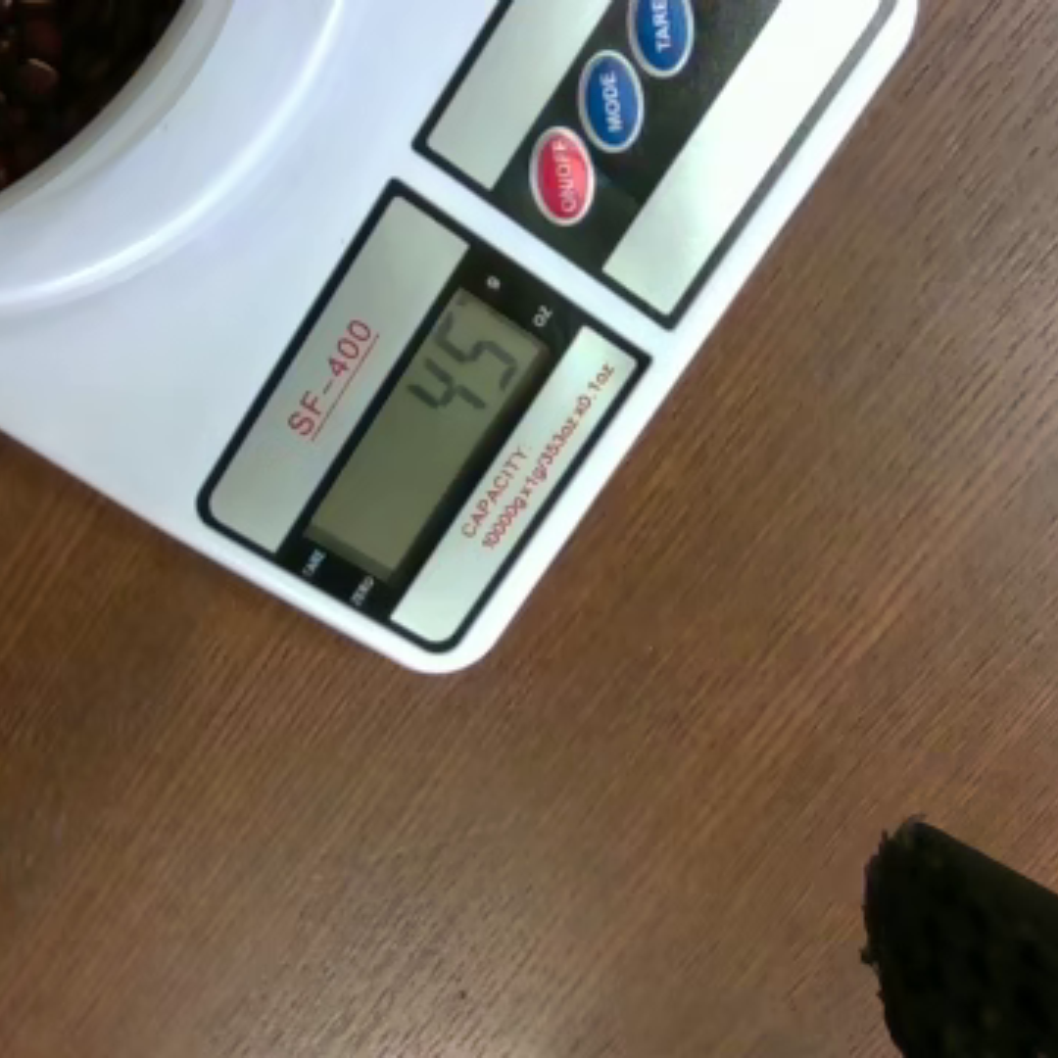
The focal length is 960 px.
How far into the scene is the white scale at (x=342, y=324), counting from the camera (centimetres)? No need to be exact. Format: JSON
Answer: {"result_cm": 17}
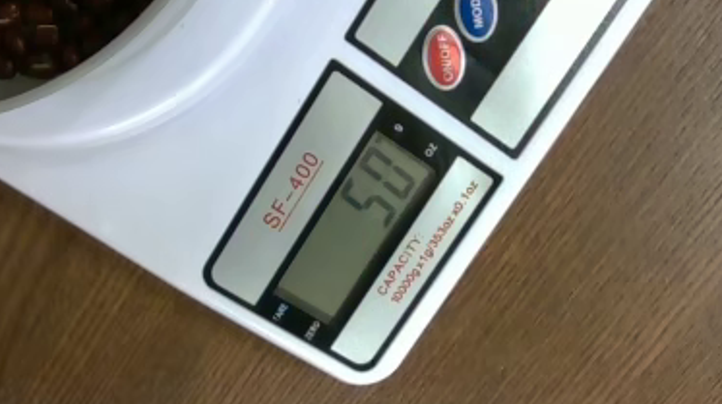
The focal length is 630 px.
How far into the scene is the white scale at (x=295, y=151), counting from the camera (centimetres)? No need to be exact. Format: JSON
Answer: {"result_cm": 17}
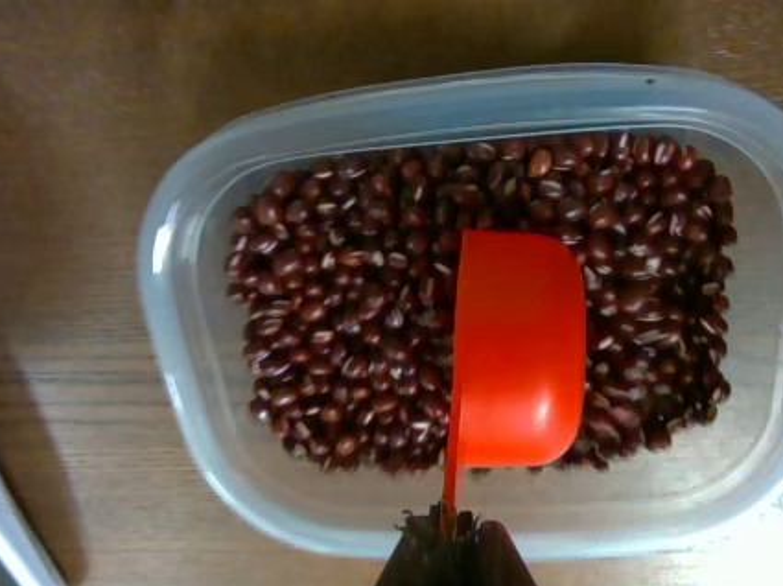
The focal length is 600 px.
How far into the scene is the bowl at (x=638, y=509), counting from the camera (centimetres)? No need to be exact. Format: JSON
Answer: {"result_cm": 16}
